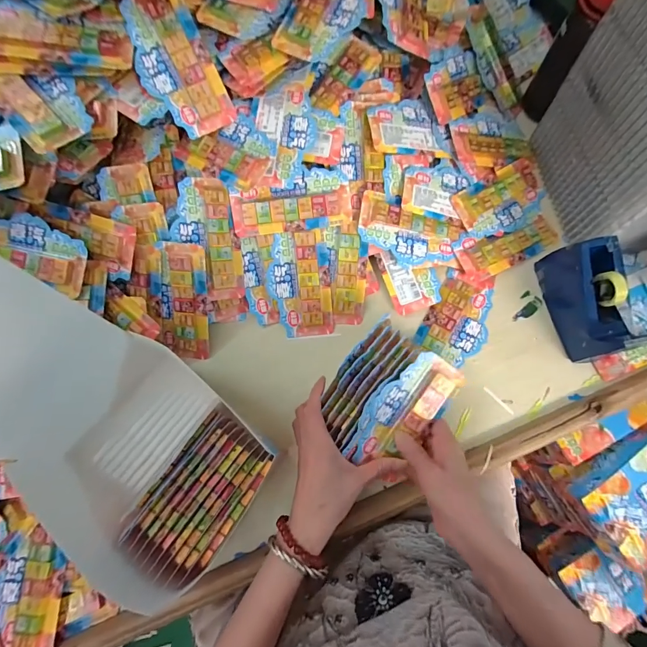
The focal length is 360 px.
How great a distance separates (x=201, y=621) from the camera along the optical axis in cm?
41.9

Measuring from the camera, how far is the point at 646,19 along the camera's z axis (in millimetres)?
307

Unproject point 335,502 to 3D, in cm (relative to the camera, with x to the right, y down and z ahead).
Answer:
(1.2, 17.0, 34.1)

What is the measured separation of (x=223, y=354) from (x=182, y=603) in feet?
0.89

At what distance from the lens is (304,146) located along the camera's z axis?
16.12 inches

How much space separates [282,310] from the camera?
18.19 inches

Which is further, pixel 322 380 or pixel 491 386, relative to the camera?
pixel 491 386

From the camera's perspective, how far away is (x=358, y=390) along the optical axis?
385 millimetres

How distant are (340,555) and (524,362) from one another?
0.32m

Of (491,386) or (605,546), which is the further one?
(605,546)

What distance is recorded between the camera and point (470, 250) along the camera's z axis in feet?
1.51

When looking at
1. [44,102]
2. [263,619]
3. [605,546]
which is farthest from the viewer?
[605,546]

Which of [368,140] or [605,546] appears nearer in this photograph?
[368,140]

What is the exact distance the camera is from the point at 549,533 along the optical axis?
2.821 ft

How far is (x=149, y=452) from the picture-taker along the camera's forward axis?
0.43m

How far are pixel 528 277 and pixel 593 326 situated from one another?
10.3 centimetres

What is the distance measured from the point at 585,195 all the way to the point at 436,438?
33.9 cm

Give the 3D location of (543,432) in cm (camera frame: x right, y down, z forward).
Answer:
(25.6, 12.6, 40.6)

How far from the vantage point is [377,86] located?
47.0cm

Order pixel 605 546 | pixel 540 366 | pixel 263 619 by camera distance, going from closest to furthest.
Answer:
pixel 263 619
pixel 540 366
pixel 605 546

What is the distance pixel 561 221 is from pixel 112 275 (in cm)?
57.7

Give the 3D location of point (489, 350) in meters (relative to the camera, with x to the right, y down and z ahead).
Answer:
(0.212, 0.035, 0.448)

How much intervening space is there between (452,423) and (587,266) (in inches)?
9.07
